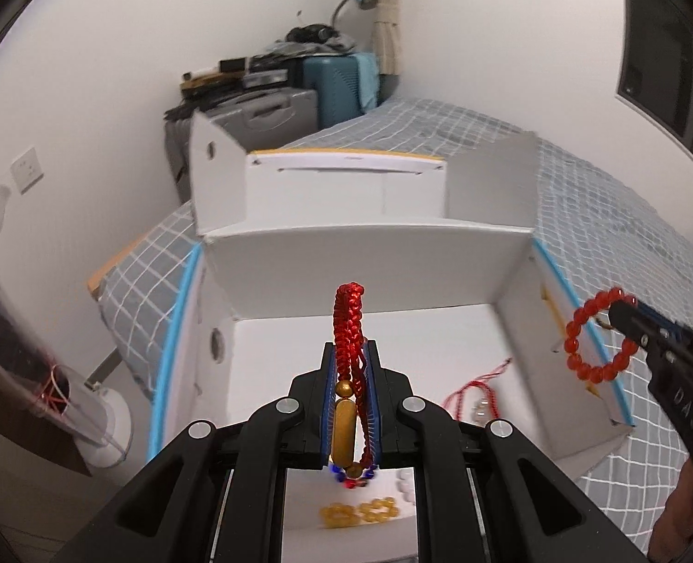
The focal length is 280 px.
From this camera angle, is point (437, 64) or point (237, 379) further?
point (437, 64)

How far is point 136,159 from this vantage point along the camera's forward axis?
2.002 ft

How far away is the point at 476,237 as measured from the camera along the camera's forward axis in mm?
259

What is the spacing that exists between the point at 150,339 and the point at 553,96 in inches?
56.47

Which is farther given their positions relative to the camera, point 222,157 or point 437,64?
point 437,64

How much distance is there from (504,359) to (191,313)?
325 mm

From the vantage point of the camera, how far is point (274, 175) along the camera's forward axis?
42.7 cm

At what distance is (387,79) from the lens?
1.091m

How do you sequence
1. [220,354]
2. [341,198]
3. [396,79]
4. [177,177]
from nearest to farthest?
1. [220,354]
2. [341,198]
3. [177,177]
4. [396,79]

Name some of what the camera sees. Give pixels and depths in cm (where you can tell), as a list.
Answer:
- red string bracelet (470, 397)
- red braided cord bracelet (349, 314)
- open white box (369, 255): 26.0 cm

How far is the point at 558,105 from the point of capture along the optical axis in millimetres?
743

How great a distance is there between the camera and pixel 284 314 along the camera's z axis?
309 mm

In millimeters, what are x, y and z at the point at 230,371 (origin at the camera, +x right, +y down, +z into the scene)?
(-119, 92, 264)

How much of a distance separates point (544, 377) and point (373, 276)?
220 mm

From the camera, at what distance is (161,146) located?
66.5 centimetres

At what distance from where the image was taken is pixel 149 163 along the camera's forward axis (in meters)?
0.660

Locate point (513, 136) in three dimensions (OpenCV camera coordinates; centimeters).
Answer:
(20.9, -18.3, 27.6)

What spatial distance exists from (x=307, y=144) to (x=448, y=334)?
62.8cm
